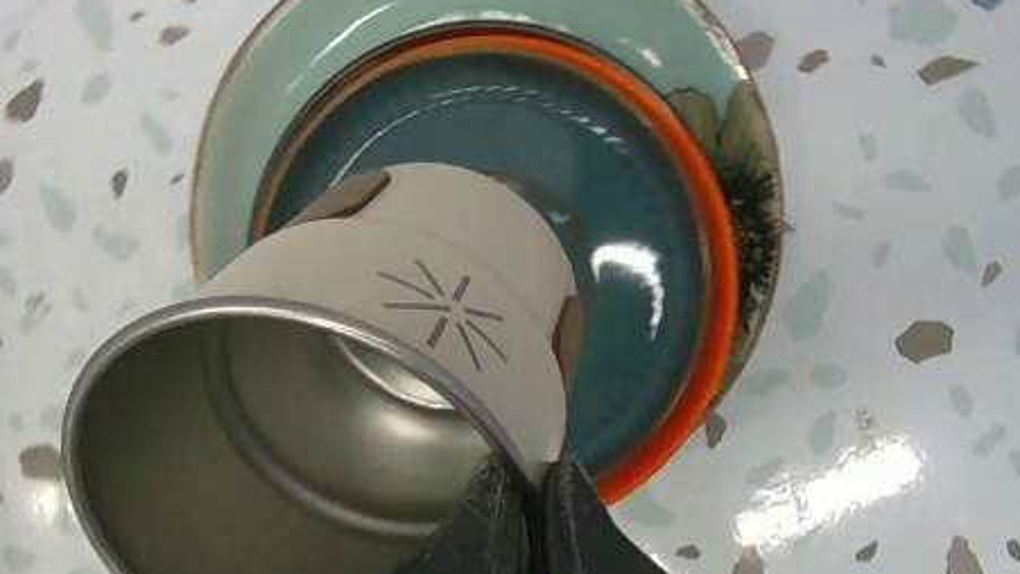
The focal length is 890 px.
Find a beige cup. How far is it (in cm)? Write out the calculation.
Location: (270, 439)
Opposite edges: (104, 557), (561, 249)
Size in pixels = sqrt((561 - 104)**2 + (557 - 249)**2) = 551 px
Actual size ~ 10.1 cm
Distance from the camera = focal length * actual size / size in pixels = 890 * 10.1 / 551 = 16.3 cm
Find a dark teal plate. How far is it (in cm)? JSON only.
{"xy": [521, 118], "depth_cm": 26.7}
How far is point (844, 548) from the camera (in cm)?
31.2
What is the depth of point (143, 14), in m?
0.323
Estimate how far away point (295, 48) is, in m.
0.296
